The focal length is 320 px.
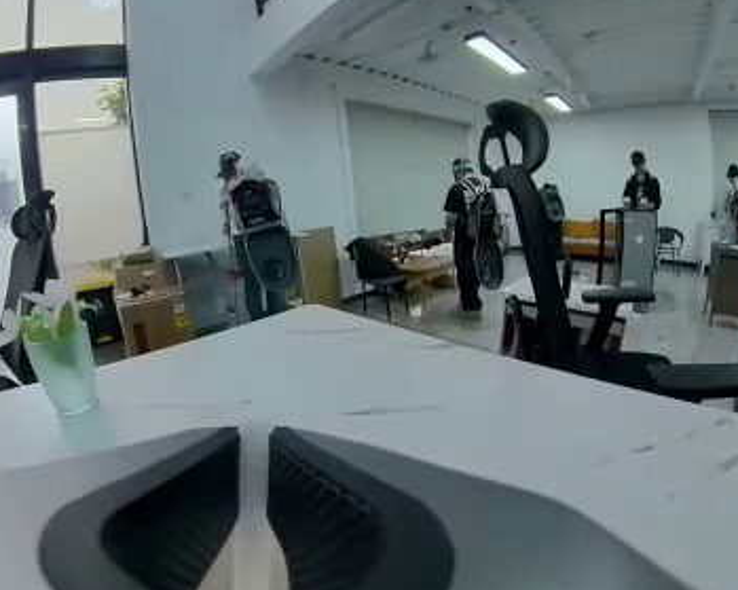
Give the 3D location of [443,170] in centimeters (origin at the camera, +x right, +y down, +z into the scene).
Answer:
(116.4, -181.7, 475.9)

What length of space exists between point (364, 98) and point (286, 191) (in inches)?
64.33

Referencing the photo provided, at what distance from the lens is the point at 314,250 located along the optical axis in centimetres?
324.9

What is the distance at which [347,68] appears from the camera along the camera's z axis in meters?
3.311

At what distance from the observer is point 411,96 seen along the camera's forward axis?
13.402 ft

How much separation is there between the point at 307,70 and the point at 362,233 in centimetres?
196.0

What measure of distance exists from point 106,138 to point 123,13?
4.196 feet

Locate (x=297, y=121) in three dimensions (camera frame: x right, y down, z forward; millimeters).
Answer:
(-653, -1799, 2995)

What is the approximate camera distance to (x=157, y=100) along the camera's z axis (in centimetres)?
202.2

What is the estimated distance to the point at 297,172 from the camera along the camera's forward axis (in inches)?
121.90

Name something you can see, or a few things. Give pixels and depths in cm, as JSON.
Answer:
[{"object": "flower cup", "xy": [60, 349], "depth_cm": 23.8}]

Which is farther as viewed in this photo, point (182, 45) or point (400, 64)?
point (400, 64)

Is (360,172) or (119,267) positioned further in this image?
(360,172)

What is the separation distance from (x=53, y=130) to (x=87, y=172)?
1.654 ft

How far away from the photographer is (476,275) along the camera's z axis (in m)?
3.400

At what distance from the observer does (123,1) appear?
64.34 inches

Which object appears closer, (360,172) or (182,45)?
(182,45)

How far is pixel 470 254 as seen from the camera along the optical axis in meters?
3.362
